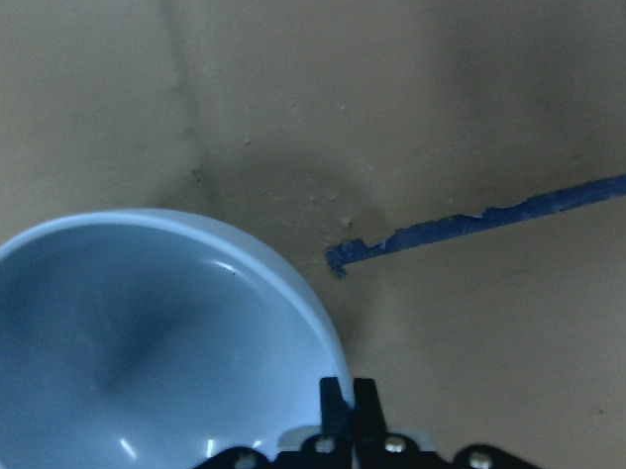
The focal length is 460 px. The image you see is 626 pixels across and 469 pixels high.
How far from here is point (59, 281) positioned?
17.3 cm

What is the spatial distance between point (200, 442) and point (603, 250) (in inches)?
8.11

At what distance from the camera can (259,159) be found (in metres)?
0.21

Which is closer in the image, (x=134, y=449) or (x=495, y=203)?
(x=134, y=449)

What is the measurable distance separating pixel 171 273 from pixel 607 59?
0.718ft

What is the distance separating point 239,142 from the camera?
208mm

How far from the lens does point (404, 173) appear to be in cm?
21.1

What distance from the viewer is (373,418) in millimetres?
129

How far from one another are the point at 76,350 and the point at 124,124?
0.10 m

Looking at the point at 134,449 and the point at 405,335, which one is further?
the point at 405,335

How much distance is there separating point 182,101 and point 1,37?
0.273 feet

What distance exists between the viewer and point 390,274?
8.48 inches

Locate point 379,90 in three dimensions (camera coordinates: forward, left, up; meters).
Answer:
(0.207, -0.030, 0.065)

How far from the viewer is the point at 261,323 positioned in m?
0.20

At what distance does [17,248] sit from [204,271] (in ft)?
0.23

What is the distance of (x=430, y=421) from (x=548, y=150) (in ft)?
0.46

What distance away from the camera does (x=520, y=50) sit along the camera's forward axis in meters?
0.21

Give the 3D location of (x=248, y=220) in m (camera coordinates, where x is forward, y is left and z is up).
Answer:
(0.211, 0.030, 0.007)

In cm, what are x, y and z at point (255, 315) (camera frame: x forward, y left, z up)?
(20.3, 2.6, -3.6)

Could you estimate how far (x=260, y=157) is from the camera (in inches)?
8.22
